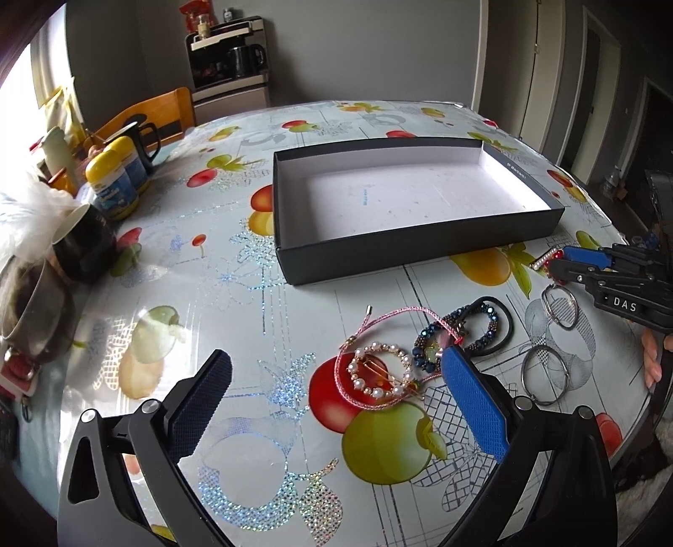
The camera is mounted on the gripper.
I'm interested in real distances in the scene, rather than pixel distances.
distance between the spot at pixel (233, 139) and the spot at pixel (541, 405) ... 58.8 cm.
depth to the spot at pixel (541, 405) ... 12.0 cm.
sensor-to-spot at pixel (308, 335) distance ... 17.1 cm.
the spot at pixel (430, 325) vs the spot at pixel (233, 139) nearer ... The spot at pixel (430, 325).
the spot at pixel (422, 91) observed depth ... 120.4 cm.
sensor-to-spot at pixel (535, 166) distance ... 33.9 cm.
range to the spot at pixel (376, 114) ... 47.2 cm.
